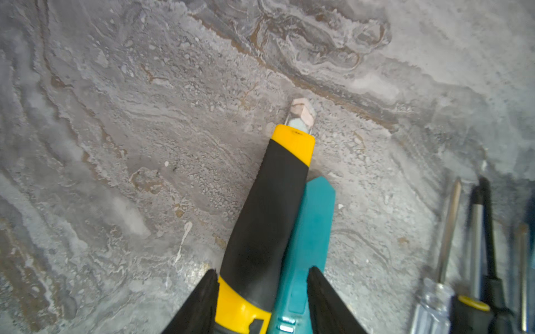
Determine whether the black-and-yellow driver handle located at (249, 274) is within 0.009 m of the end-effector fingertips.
no
